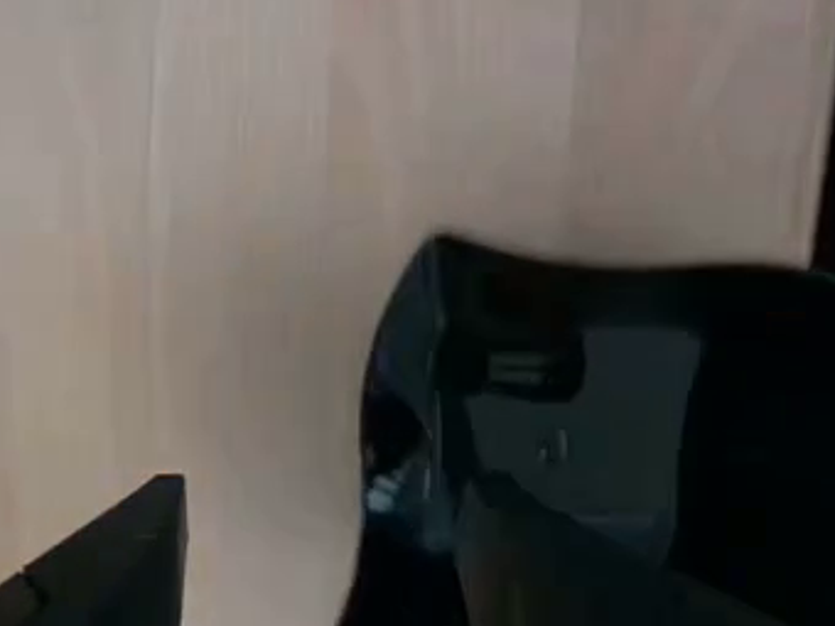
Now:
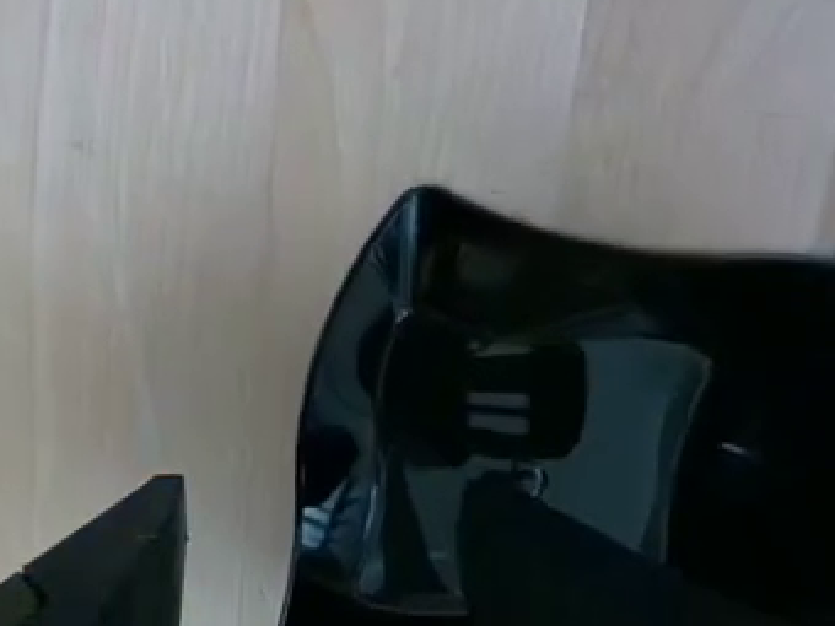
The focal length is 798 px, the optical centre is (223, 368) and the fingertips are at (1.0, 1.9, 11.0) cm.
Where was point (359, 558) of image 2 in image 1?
[421, 517]
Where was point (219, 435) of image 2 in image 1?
[300, 418]
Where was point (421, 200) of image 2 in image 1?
[441, 246]
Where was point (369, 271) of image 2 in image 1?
[410, 295]
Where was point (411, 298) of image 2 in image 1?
[444, 315]
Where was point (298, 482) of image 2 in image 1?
[364, 458]
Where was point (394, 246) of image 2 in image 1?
[426, 278]
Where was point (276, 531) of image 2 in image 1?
[347, 498]
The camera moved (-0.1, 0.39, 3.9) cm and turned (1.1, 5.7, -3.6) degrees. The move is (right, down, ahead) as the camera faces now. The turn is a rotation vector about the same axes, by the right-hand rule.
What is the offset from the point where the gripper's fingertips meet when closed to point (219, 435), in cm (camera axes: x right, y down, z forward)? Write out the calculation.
Same point in image 1: (300, 418)
Lens distortion: small
Corrected for the turn = (300, 418) rotated by (-1.1, -5.7, 3.6) degrees = (217, 435)
Shift in x = 217 - 219 = -2 px, too small to triangulate
Depth by eye ≈ 14.7 cm
Right of the camera = (x - centre x) · depth / focal length = (219 - 223) · 14.7 / 798 = -0.1 cm
Down from the camera = (y - centre y) · depth / focal length = (435 - 368) · 14.7 / 798 = 1.2 cm
Offset = (right, down, depth) - fingertips = (-0.1, 1.2, 14.7) - (1.0, 1.9, 11.0) = (-1.1, -0.7, 3.7) cm
Is that point where the fingertips would close? no
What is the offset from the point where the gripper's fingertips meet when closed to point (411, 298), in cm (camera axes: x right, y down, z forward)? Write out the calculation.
Same point in image 1: (444, 315)
Lens distortion: small
Corrected for the turn = (444, 315) rotated by (-1.1, -5.7, 3.6) degrees = (363, 343)
Shift in x = 363 - 411 = -48 px
Pixels from centre = 363 - 223 = 140 px
Depth = (focal length · move right - pixels from centre · move ahead) / shift = (798 · (-0.1) - 140 · 3.9) / (-48) = (-79.8 - 546) / (-48) = -625.8 / (-48) = 13.0 cm
Right of the camera = (x - centre x) · depth / focal length = (411 - 223) · 13.0 / 798 = 3.1 cm
Down from the camera = (y - centre y) · depth / focal length = (298 - 368) · 13.0 / 798 = -1.1 cm
Offset = (right, down, depth) - fingertips = (3.1, -1.1, 13.0) - (1.0, 1.9, 11.0) = (2.1, -3.0, 2.0) cm
Is that point where the fingertips would close? no
